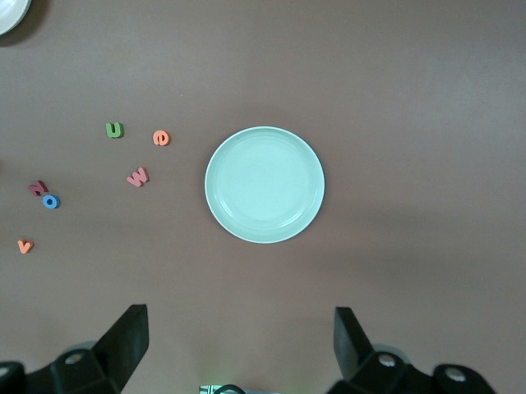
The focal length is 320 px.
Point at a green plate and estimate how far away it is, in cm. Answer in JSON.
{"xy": [265, 185], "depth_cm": 55.0}
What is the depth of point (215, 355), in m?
0.639
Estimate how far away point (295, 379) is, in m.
0.647
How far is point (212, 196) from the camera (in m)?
0.545
